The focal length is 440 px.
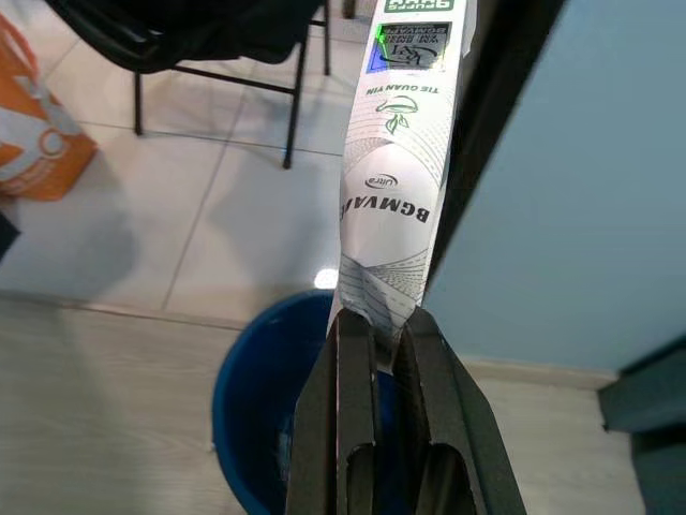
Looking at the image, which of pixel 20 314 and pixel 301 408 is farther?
pixel 20 314

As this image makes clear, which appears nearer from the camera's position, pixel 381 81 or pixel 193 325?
pixel 381 81

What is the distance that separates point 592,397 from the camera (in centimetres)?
85.0

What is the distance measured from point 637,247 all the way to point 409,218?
1.701 feet

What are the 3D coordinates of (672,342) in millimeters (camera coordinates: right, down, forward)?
(527, 142, 689)

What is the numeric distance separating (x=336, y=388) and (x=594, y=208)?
46.5 centimetres

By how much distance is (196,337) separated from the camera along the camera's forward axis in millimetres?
852

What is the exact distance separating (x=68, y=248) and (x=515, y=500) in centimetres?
106.0

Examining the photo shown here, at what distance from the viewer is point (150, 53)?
2.427ft

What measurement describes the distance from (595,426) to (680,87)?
2.325ft

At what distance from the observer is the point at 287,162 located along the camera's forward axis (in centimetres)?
110.3

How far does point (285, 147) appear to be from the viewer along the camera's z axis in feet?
3.550

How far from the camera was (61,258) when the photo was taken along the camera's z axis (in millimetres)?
910

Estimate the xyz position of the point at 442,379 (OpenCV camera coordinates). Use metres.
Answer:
(0.017, 0.022, 0.075)

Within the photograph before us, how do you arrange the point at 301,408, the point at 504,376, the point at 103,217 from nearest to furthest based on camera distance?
the point at 301,408, the point at 504,376, the point at 103,217

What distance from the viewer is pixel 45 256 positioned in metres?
0.909

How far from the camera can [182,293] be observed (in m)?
0.896

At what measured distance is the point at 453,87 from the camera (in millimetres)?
108

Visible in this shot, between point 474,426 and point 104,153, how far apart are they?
1.214 metres

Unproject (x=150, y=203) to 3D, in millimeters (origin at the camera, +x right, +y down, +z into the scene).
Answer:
(-452, -118, 1007)

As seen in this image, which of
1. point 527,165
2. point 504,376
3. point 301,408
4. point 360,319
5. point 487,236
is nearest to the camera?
point 301,408

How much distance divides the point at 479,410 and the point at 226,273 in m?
0.900

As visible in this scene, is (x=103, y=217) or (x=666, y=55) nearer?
(x=666, y=55)
